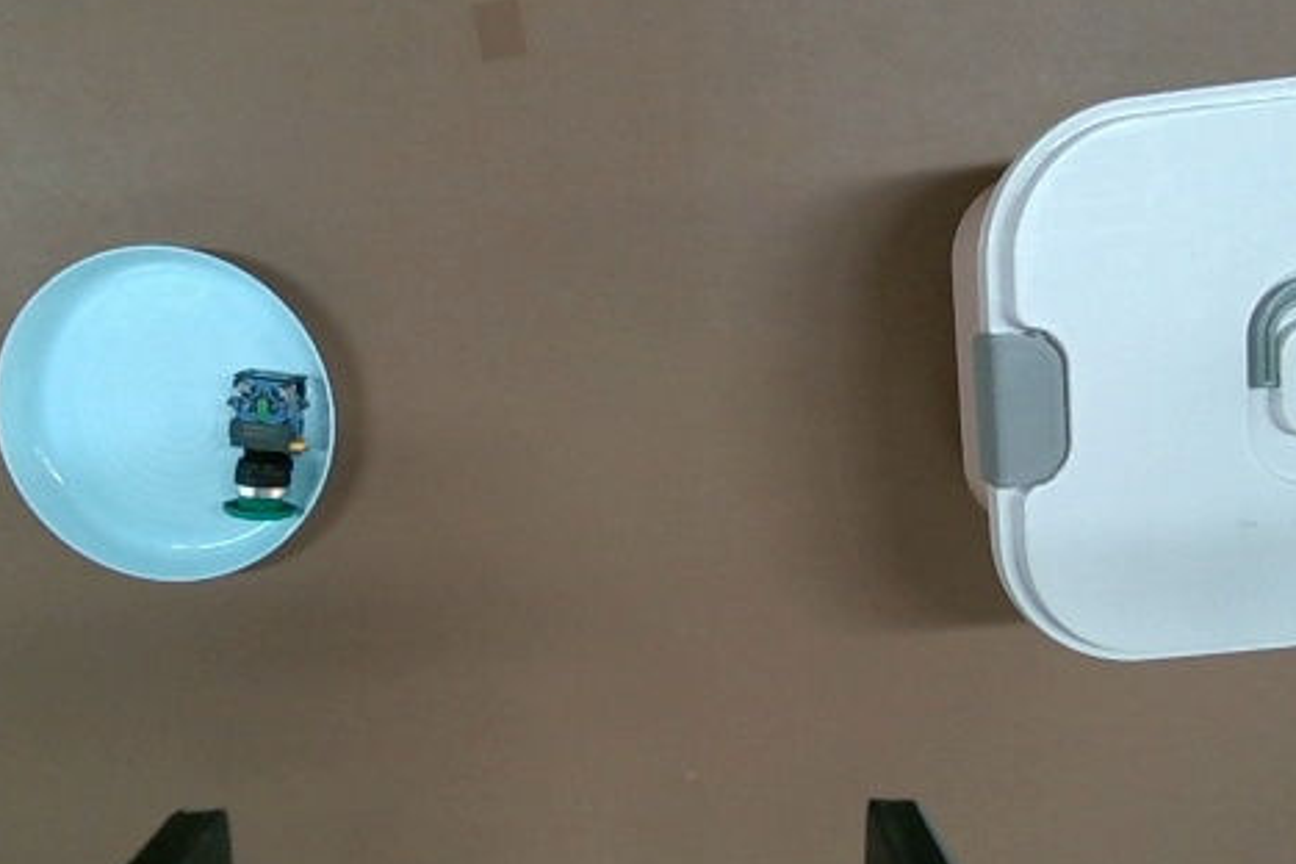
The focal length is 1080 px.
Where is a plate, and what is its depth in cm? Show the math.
Pixel: (126, 353)
Endpoints: (164, 247), (164, 580)
Apparent size = 580 - 247 = 333 px
Real size ≈ 18.4 cm
Depth = focal length × real size / apparent size = 1080 × 18.4 / 333 = 59.7 cm
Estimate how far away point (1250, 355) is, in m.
0.433
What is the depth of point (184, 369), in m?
0.588
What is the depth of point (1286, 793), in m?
0.636
